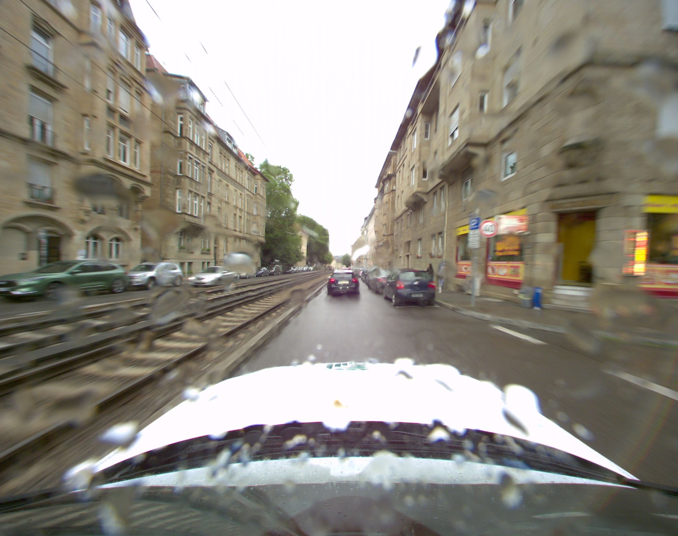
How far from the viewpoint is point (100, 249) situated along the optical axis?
57.1 feet

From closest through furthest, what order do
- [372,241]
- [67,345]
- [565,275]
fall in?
[67,345]
[565,275]
[372,241]

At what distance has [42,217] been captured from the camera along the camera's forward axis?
13.7 m

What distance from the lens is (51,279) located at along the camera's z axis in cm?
1008

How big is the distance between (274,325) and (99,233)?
18804mm

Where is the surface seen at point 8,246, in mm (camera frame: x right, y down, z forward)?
(-16758, -978, 12686)

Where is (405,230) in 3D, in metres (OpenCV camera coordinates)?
(6.94, -3.98, 28.44)

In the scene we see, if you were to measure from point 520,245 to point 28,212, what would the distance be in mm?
23426

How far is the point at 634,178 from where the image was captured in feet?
24.2

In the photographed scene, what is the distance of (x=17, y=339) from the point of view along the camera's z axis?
5110 mm

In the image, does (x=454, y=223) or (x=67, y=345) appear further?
(x=454, y=223)

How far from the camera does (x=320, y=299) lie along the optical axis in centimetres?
1273

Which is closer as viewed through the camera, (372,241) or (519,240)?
(519,240)

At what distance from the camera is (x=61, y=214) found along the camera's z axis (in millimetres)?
14460

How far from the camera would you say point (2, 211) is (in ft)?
39.3

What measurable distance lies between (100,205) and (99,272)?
27.0 ft

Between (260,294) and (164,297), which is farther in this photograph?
(260,294)

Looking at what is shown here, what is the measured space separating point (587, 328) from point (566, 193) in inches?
186

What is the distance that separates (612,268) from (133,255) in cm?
2697

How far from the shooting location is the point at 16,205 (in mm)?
12509

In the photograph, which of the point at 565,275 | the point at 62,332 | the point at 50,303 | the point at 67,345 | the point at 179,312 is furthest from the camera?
the point at 565,275

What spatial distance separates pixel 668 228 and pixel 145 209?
35.5 meters

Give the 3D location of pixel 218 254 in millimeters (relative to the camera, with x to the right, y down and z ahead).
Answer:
(-16275, -1503, 32913)
